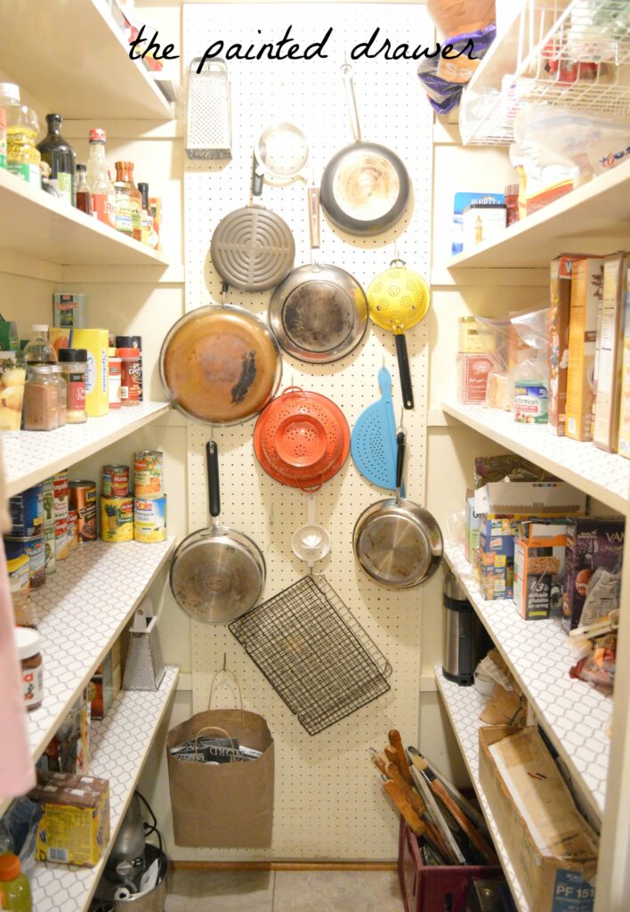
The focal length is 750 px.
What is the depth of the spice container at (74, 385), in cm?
156.2
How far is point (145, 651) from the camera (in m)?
2.13
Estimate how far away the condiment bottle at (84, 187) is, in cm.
157.4
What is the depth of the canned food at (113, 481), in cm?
212.7
